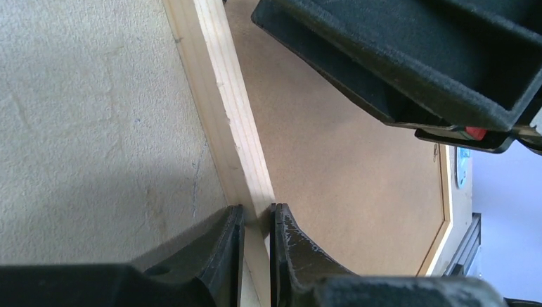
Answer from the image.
[request] distance camera the spot at (509, 151)
Give it in millimetres. Number only.
[reply] 597
[request] Tell me the distance between the camera and the spot at (380, 107). Give it in millimetres. Number only.
[reply] 135
[request] Is the spot at (443, 168) at a shallower depth than the spot at (462, 70)? Write 1 for yes and 0 for no.
[reply] 0
[request] Estimate the depth separation of the spot at (272, 156) relative to the spot at (541, 67). Give it in millimetres. Number only.
[reply] 96
